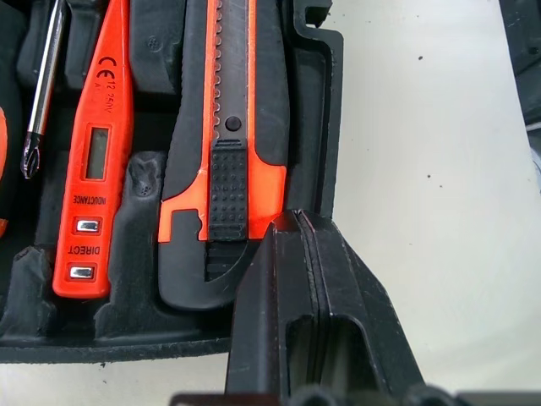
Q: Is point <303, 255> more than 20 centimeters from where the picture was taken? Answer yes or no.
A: No
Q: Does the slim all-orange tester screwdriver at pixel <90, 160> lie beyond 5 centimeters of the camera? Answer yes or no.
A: Yes
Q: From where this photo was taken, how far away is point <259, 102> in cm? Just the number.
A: 10.6
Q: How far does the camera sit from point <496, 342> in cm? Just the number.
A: 13.0
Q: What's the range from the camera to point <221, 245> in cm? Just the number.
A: 9.8
